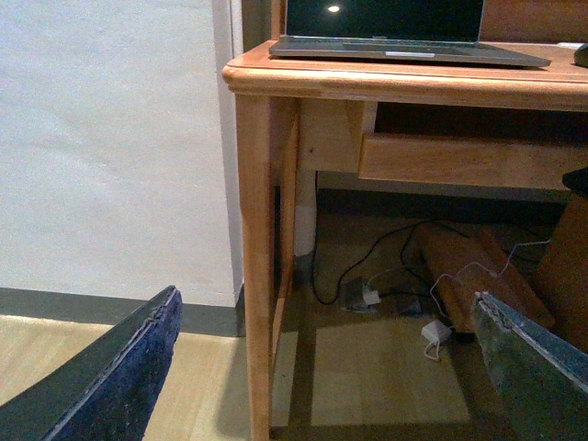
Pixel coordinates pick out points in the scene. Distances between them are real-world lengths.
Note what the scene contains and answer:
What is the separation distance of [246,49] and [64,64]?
0.33 meters

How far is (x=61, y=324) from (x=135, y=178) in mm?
559

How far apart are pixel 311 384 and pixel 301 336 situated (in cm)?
14.9

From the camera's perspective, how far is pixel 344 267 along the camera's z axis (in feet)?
4.18

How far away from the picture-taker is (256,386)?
2.066 feet

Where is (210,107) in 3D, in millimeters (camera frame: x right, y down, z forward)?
(-151, -214, 666)

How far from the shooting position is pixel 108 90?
66.2 centimetres

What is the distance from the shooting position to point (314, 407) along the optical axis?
0.83 m

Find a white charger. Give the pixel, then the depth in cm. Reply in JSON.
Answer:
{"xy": [432, 332], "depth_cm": 99.3}

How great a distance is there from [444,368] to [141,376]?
3.281 feet

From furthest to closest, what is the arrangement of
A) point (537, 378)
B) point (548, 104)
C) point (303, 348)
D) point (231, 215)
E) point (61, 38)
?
point (303, 348) > point (231, 215) > point (61, 38) > point (548, 104) > point (537, 378)

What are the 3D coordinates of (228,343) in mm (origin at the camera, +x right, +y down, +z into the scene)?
(-175, 315, 982)

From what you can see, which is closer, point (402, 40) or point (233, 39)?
point (402, 40)

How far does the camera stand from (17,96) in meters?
0.68

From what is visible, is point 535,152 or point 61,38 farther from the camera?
point 61,38

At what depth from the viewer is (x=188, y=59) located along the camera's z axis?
0.62 meters

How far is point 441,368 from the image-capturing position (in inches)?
36.46

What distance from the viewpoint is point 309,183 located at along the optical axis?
98.5 centimetres
